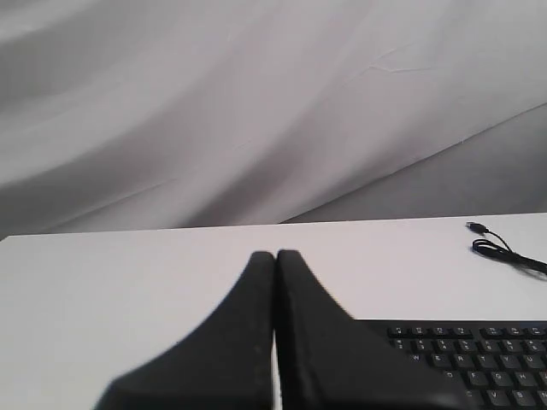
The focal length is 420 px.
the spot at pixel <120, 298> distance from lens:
18.4 inches
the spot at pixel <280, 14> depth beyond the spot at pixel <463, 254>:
6.2 inches
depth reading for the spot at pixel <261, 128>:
26.8 inches
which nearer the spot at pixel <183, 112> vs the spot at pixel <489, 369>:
the spot at pixel <489, 369>
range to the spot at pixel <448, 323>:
12.8 inches
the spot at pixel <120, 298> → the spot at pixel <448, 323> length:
13.2 inches
